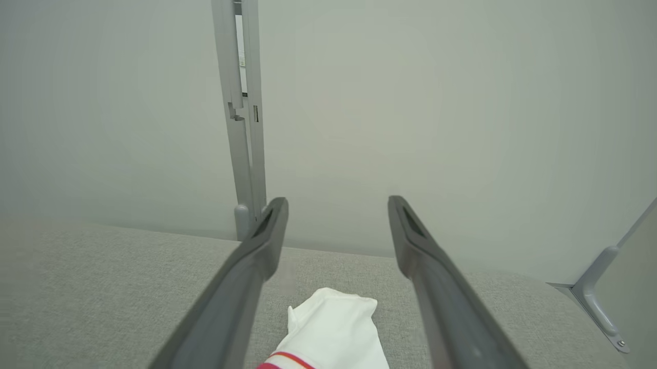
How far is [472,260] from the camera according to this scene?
27.00 inches

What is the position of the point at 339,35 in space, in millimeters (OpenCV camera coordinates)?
(19, -267, 454)

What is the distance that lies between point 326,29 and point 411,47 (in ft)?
0.517

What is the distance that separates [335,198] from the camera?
62.7cm

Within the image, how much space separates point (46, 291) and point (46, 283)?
0.56 inches

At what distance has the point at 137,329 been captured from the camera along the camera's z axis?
0.245m

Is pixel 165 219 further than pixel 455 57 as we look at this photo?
Yes

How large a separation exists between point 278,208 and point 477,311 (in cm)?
7.2

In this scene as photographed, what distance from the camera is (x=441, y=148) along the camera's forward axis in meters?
0.543

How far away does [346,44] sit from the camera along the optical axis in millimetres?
461

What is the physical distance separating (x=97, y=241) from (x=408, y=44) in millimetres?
588

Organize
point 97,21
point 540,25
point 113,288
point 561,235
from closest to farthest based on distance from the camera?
point 113,288, point 540,25, point 97,21, point 561,235

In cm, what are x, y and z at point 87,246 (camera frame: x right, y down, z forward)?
(-33.6, 8.7, 34.0)

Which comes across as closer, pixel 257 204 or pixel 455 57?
pixel 455 57

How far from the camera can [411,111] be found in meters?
0.509

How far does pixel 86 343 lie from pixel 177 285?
0.091 m

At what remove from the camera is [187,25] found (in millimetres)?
465

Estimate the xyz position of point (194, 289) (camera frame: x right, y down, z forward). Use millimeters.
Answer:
(-155, 123, 292)

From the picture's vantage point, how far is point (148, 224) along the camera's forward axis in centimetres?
71.7

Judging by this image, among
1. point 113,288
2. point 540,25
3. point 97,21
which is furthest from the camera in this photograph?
point 97,21

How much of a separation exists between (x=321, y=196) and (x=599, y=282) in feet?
2.674

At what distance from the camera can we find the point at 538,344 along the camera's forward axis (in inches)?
10.87
